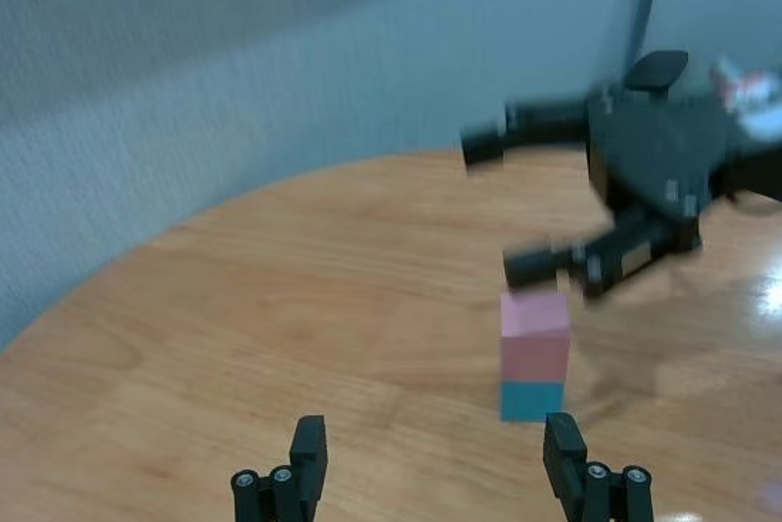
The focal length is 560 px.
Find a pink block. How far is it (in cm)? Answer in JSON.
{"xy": [535, 316], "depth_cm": 25.3}
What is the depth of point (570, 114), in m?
0.246
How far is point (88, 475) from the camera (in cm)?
28.2
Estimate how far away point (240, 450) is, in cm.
28.5
